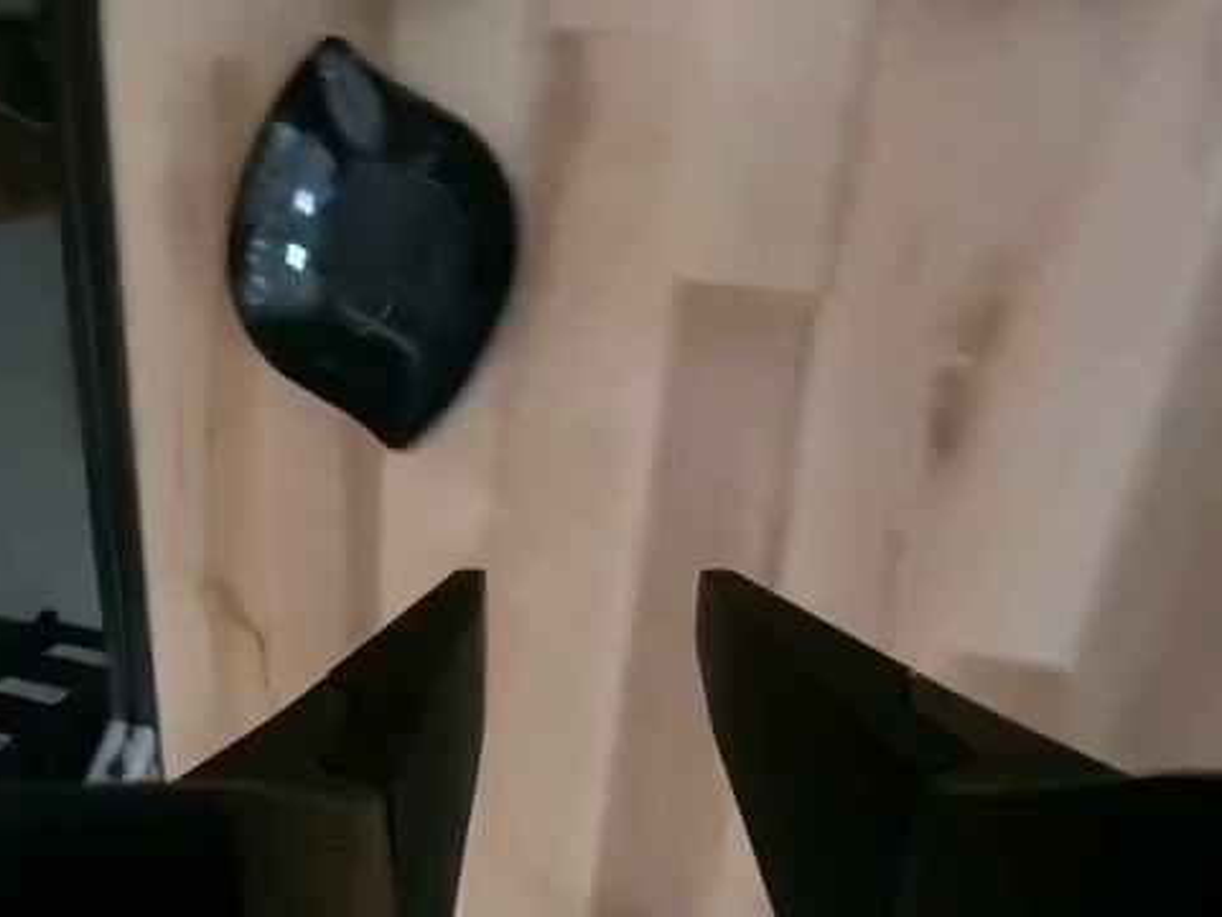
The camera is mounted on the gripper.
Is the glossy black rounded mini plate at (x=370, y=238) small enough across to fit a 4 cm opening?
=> No
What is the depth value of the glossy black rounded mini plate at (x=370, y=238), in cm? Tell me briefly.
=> Estimated at 22.2 cm.
